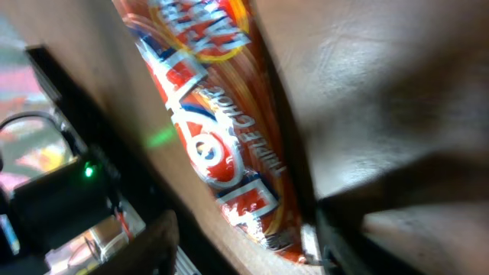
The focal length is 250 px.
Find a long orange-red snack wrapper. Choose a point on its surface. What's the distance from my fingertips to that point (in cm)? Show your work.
Where the fingertips would meet: at (241, 227), depth ≈ 9.5 cm
Long orange-red snack wrapper: at (197, 35), depth ≈ 7.7 cm
Forward = object depth - fingertip depth = 7.7 - 9.5 = -1.8 cm
Right of the fingertips ≈ -1.4 cm
Down from the fingertips ≈ -6.6 cm
Distance = sqrt(forward^2 + right^2 + down^2) = sqrt((-1.8)^2 + (-1.4)^2 + (-6.6)^2) = 7.0 cm
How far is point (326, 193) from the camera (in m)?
0.089
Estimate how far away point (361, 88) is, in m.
0.065
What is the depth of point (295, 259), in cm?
9.1
